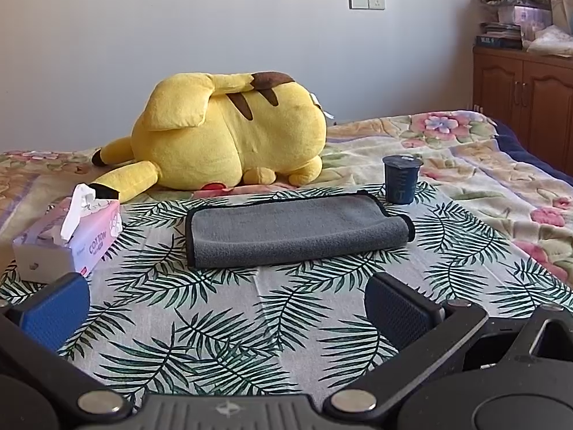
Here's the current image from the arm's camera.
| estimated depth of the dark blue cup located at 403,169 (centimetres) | 60.7 |
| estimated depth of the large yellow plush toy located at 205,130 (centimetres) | 75.4 |
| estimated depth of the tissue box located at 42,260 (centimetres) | 44.5 |
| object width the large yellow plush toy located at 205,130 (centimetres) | 20.7 |
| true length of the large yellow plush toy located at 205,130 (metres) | 0.438 |
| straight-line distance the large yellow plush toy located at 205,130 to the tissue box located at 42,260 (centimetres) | 39.4 |
